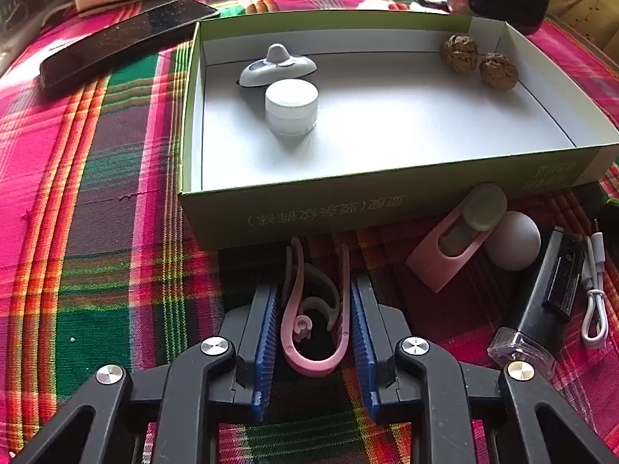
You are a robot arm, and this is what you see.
Query: If someone pokes the right side of the black phone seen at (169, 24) from the camera's perspective, does it slide farther or closer with respect to the pink clip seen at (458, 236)?
Result: Farther.
Query: With pixel x growing to the right, is the x of the white jar minus the x of the pink clip negative or positive?
Result: Negative.
Query: To slide the black phone toward the centre of the photo, which side of it should I push, right or left?
Result: Left.
Query: After a quarter turn clockwise of the image, which of the white jar or the pink clip lies closer to the left edge?
Result: The pink clip.
